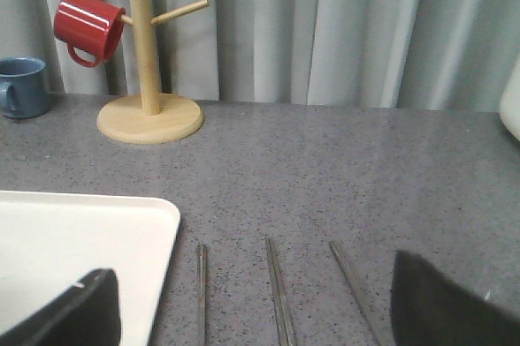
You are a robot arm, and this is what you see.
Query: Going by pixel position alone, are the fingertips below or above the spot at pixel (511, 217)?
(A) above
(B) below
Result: (B)
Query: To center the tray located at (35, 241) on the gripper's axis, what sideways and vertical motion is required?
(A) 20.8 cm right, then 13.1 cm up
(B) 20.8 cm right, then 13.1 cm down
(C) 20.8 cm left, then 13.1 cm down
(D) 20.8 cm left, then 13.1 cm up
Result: (C)
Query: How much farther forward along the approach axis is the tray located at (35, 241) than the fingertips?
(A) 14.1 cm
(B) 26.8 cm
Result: (B)
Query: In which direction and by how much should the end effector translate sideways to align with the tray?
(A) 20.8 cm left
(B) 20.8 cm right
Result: (A)
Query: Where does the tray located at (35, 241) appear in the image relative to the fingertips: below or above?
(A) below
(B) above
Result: (B)
